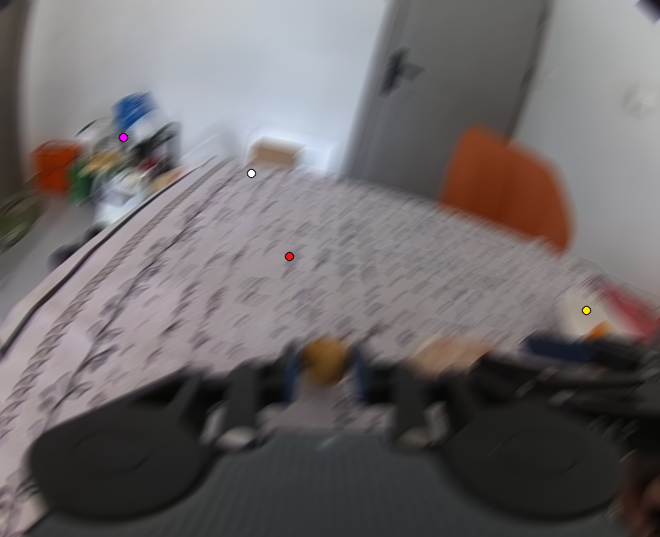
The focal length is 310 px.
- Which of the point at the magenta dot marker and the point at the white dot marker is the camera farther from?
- the point at the magenta dot marker
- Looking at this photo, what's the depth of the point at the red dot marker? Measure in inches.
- 9.9 inches
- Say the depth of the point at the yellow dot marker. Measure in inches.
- 10.5 inches
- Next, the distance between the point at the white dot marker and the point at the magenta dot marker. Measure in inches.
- 58.8 inches
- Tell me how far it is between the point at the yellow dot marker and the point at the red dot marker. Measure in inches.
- 13.5 inches
